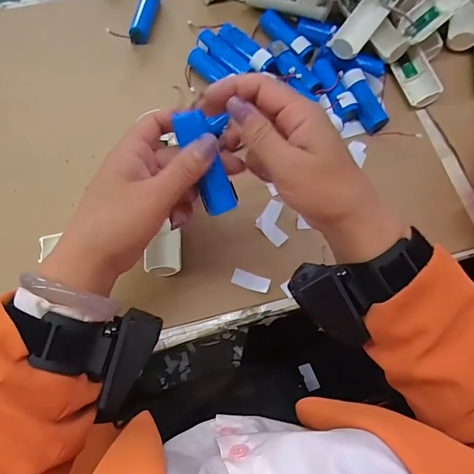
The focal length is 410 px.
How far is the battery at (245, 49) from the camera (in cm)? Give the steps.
Edges: (223, 24), (273, 73)
Real size ≈ 7.8 cm
Size in the image = sqrt((273 - 223)^2 + (73 - 24)^2) = 70 px
Depth = focal length * real size / size in the image = 410 * 7.8 / 70 = 45.7 cm
